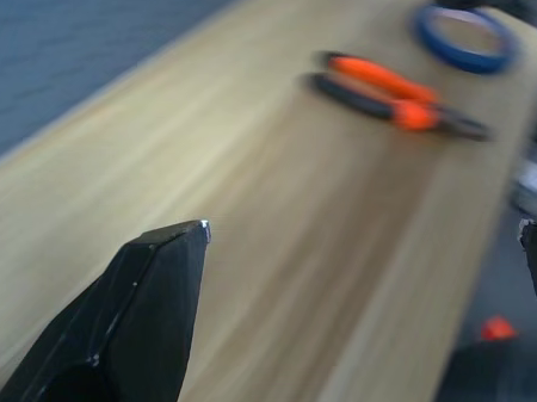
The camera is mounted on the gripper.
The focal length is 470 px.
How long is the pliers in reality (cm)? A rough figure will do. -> 15 cm
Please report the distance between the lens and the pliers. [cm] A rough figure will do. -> 40 cm
